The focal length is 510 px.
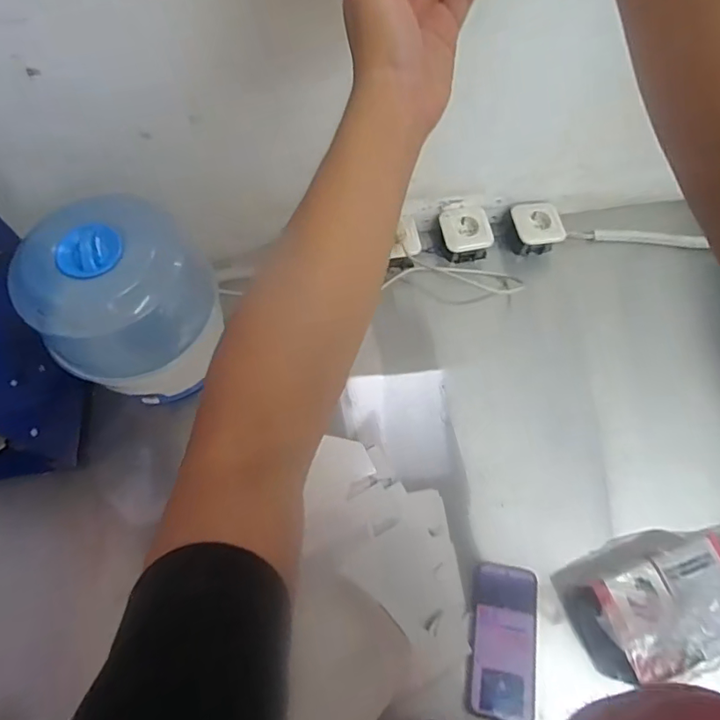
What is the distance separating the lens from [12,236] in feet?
2.06

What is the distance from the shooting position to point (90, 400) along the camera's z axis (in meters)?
0.78

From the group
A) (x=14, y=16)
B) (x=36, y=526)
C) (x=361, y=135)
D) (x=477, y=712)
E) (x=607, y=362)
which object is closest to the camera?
(x=361, y=135)

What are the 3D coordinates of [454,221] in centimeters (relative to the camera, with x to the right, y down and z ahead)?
(15.9, -23.4, 84.7)

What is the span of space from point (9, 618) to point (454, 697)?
23.65 inches

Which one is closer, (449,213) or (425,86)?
(425,86)

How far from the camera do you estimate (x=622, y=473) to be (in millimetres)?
1009

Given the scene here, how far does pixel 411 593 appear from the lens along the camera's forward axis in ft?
2.15

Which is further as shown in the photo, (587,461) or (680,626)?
(587,461)

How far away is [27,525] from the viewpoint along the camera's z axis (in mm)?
804

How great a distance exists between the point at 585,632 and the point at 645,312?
1.757ft

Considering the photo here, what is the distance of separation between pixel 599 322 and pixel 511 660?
2.016ft

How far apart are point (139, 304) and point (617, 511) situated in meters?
0.94

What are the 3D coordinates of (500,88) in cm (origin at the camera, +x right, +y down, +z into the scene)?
(21.7, -41.8, 76.0)

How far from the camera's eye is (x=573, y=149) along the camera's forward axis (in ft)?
2.60

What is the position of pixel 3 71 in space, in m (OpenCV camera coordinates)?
(-0.376, -0.307, 0.533)

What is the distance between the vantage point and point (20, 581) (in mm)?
766

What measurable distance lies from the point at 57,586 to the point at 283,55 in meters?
0.80

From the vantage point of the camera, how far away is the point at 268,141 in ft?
2.21

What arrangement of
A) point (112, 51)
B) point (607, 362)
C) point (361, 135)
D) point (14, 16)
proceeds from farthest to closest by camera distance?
point (607, 362), point (112, 51), point (14, 16), point (361, 135)

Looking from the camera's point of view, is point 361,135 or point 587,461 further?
point 587,461

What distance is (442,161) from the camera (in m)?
0.83

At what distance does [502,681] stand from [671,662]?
0.19m
